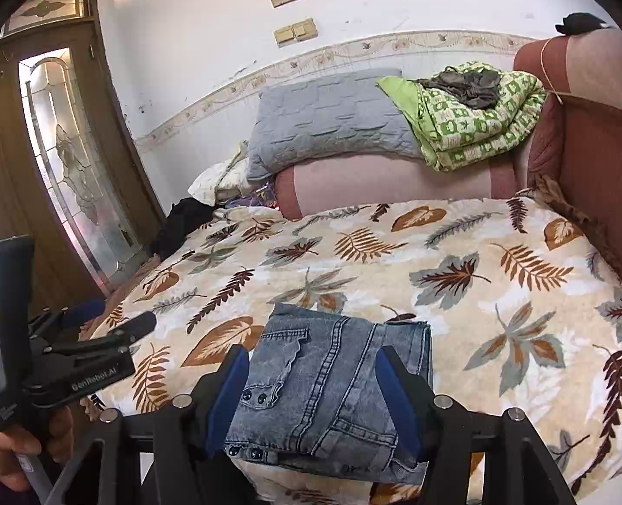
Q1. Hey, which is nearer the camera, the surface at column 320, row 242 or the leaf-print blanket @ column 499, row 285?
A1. The leaf-print blanket @ column 499, row 285

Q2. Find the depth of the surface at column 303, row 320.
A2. ~35.0 cm

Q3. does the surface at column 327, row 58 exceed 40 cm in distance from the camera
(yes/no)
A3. Yes

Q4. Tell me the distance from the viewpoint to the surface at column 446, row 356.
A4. ~29.4 cm

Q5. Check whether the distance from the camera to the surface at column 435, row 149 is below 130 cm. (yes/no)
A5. Yes

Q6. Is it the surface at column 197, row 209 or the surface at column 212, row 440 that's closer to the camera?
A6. The surface at column 212, row 440

